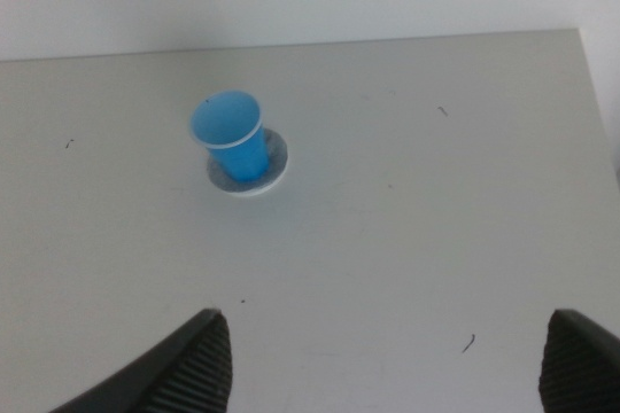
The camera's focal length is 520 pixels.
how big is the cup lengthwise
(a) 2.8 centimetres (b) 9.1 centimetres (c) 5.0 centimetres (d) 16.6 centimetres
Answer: (b)
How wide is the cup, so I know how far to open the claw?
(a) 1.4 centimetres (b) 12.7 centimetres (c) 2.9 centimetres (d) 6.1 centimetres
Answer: (d)
